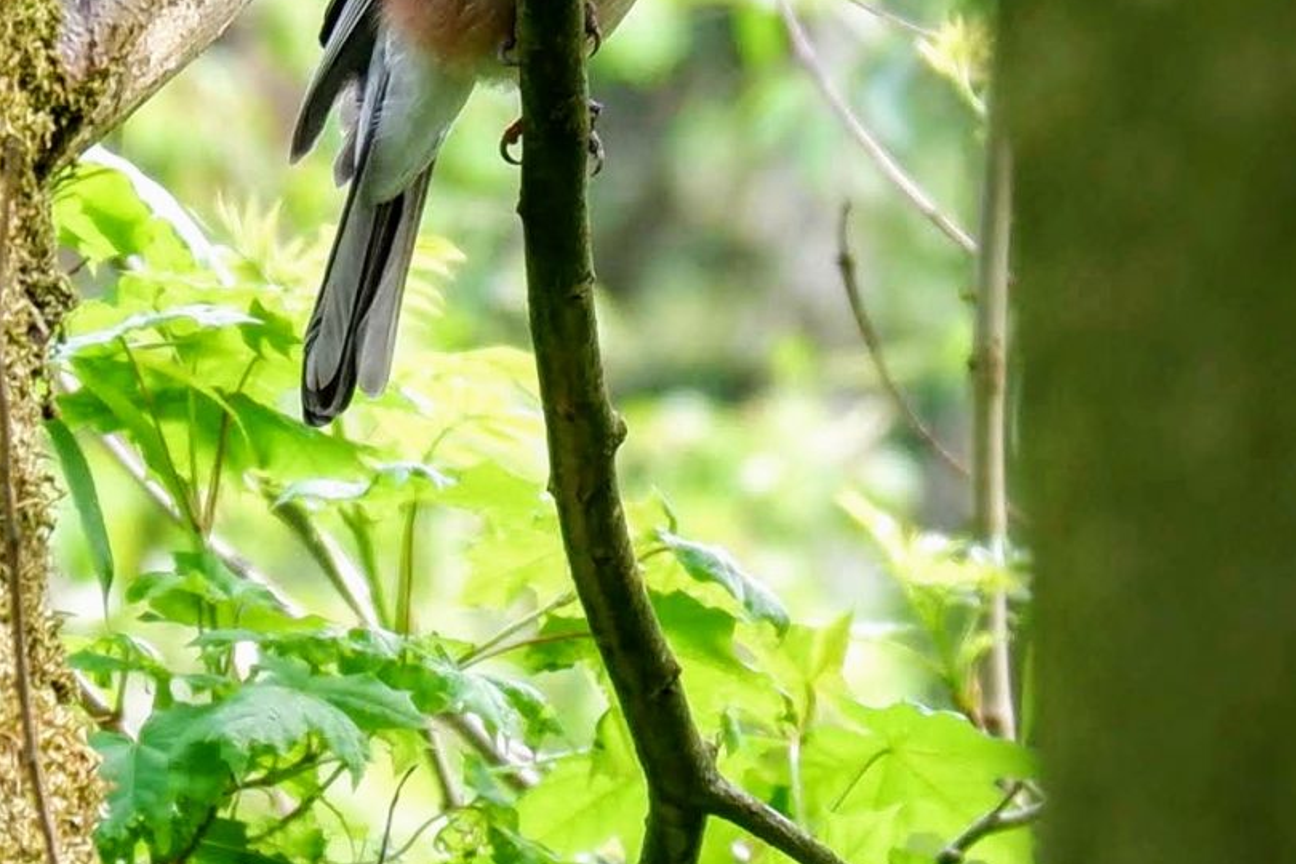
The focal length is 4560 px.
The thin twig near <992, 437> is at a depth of 189 cm.
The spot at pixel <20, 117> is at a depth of 136 cm.
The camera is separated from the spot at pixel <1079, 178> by 94 cm.
